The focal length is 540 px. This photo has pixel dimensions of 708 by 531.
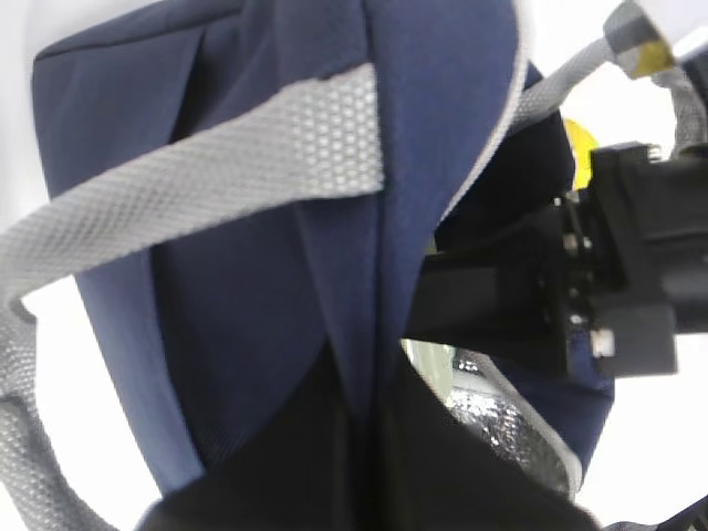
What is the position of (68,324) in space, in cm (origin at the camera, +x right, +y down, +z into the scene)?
(-13.1, 3.5, 25.2)

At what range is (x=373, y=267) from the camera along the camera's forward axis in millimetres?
93

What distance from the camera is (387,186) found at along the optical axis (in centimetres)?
9.1

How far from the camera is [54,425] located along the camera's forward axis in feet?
0.835

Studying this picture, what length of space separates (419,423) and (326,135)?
0.153 feet

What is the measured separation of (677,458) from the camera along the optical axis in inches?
14.65

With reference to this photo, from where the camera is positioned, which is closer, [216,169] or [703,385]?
[216,169]

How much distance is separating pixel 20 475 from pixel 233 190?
0.234 ft

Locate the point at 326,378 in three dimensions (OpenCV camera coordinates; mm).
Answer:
(-5, 23, 94)

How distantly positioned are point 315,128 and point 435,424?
49mm

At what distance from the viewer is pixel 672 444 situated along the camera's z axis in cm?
37.0

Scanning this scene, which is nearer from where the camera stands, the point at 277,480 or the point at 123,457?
the point at 277,480

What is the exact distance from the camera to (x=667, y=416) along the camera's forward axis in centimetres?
36.7

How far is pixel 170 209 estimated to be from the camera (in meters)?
0.094

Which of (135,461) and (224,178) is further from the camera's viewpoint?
(135,461)

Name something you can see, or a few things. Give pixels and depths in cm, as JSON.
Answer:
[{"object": "grey handle", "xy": [195, 188], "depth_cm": 9.2}]

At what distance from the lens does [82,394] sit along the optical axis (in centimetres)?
25.6
